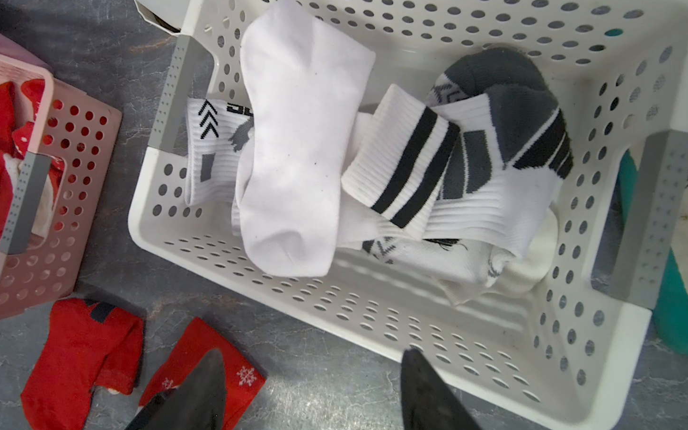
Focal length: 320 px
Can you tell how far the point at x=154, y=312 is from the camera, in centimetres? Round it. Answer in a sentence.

From the lens, the point at x=154, y=312 is about 30 centimetres away.

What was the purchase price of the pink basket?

The price of the pink basket cannot be determined from the photo.

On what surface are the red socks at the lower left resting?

The red socks at the lower left are resting on the dark grey floor.

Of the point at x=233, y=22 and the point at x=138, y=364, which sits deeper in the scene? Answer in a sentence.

In terms of distance to the camera, between the point at x=233, y=22 and the point at x=138, y=364 the larger belongs to the point at x=138, y=364.

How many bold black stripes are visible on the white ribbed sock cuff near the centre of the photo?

Two black stripes.

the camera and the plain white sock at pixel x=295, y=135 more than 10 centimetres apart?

Yes

